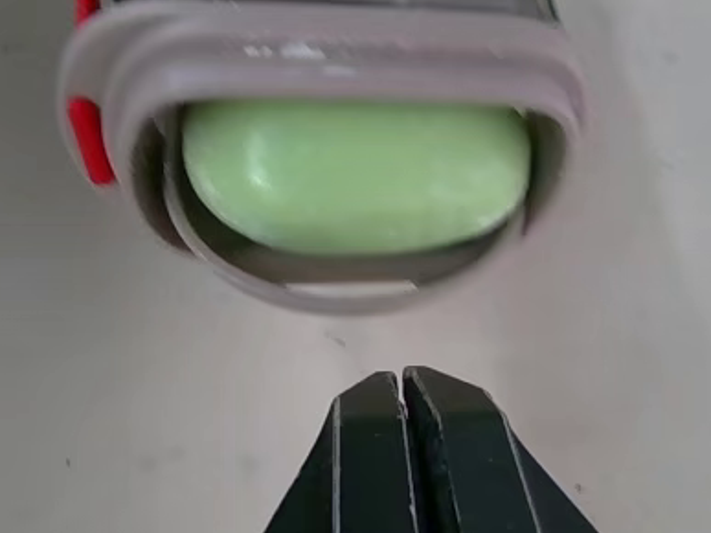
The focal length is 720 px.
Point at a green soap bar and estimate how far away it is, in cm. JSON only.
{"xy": [304, 177], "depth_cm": 8.1}
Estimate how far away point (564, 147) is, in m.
0.09
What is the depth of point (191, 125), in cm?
8.3
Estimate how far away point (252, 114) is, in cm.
8.1
